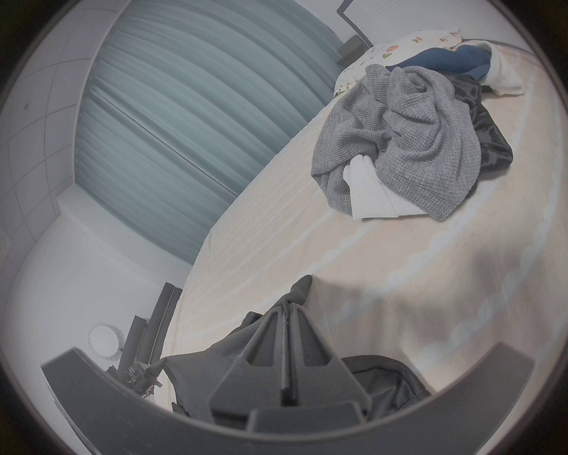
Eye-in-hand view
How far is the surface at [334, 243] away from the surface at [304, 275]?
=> Approx. 6.5 centimetres.
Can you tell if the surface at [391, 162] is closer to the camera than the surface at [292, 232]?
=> Yes.
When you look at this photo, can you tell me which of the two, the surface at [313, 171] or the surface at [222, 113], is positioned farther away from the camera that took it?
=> The surface at [222, 113].
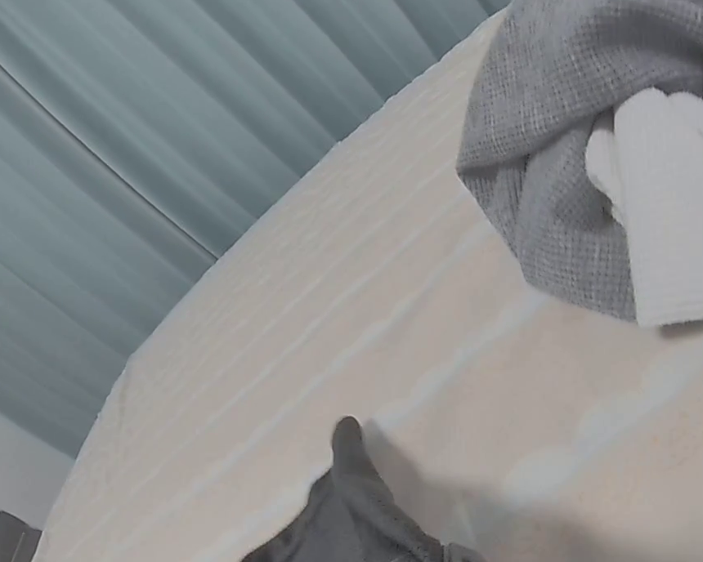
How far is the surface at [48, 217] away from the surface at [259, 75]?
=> Approx. 92.8 centimetres.
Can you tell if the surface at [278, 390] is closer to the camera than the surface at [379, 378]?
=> No.
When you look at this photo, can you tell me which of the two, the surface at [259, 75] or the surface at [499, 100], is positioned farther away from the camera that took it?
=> The surface at [259, 75].
